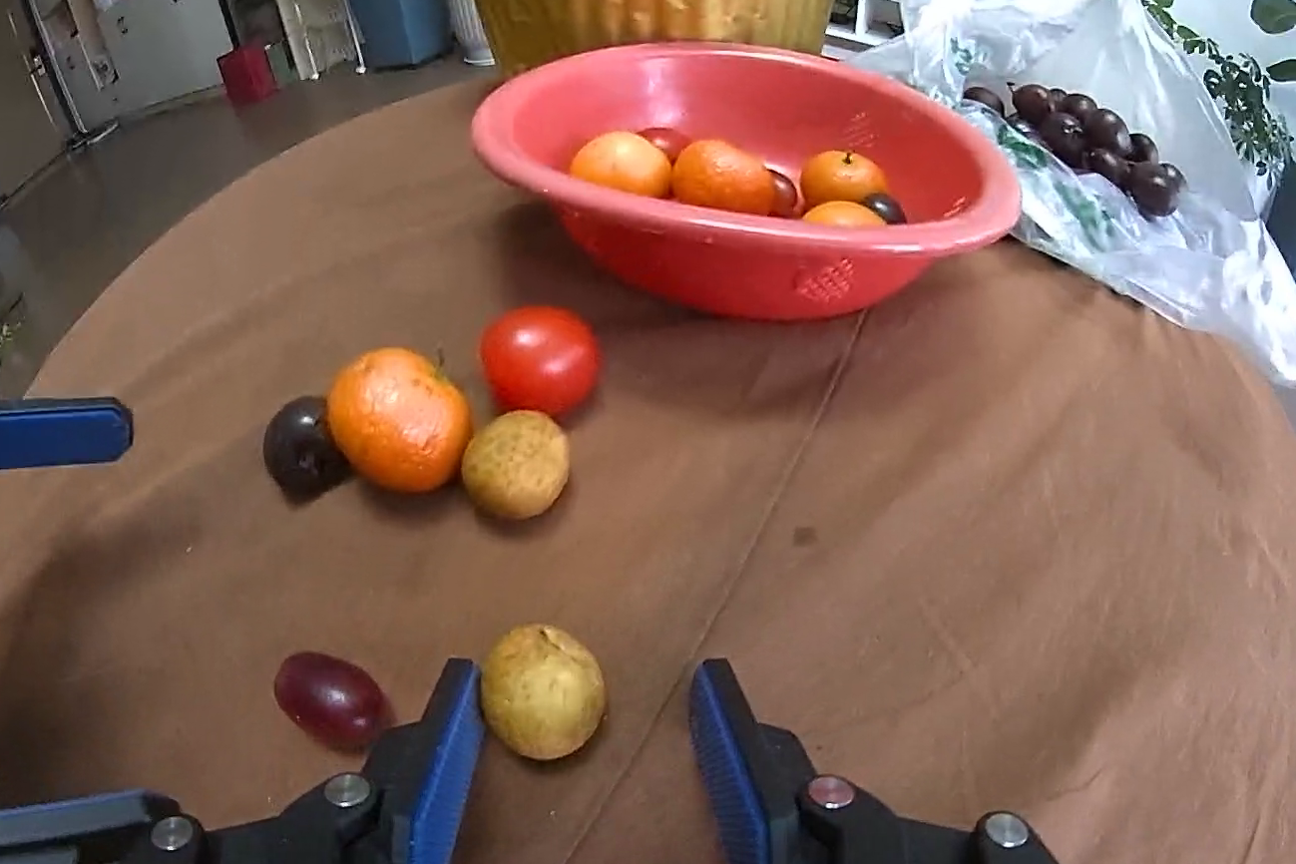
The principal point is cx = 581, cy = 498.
(1) What are the coordinates, in millimetres, of the yellow-brown pear in a camera-centered frame with axes x right, y down, z forward?
Solution: -16, -13, 139
(2) xyz of the dark plum relative to the camera, in millimetres, axes x right, y down, z forward.
Solution: -76, -21, 152
(3) camera frame is x right, y down, z forward. where is the red grape, in millimetres?
Solution: -54, 37, 117
